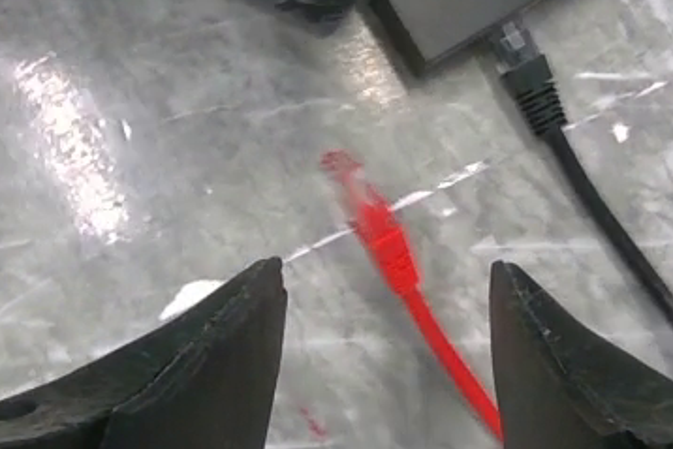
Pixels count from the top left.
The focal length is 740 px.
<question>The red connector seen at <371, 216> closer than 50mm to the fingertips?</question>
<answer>no</answer>
